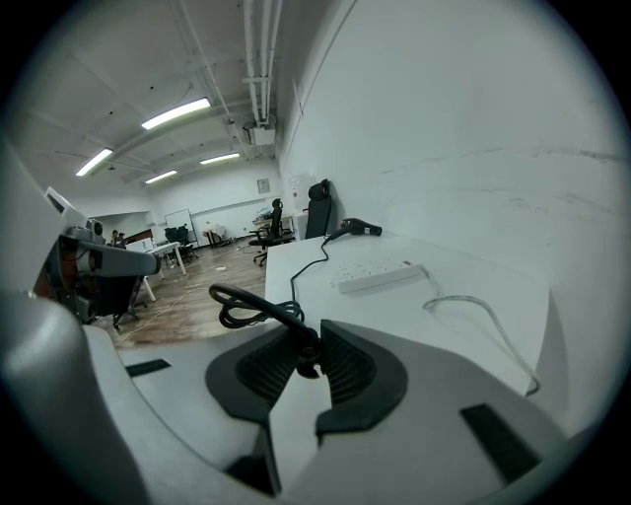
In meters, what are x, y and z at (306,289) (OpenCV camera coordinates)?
(-0.018, 0.100, 0.358)

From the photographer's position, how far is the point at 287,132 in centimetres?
251.5

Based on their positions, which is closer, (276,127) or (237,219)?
(276,127)

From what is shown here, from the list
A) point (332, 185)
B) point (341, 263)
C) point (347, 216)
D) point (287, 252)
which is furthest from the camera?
point (332, 185)

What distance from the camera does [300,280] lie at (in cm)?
40.3

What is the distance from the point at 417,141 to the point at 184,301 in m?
2.860

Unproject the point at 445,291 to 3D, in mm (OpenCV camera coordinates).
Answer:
(276, 90, 248)

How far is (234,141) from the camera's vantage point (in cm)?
365.6

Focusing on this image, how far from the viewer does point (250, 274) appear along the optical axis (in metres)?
2.408

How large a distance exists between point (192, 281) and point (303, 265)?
2.983 metres

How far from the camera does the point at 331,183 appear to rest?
49.23 inches

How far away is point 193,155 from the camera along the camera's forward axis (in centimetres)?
345.2

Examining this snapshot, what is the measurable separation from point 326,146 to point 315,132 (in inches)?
14.03

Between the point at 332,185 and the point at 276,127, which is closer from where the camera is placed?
the point at 332,185

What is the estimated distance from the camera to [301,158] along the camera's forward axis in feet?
6.665

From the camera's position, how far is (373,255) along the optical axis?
483mm

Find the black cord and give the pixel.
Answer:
(250, 302)

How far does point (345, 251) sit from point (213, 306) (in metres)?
1.859
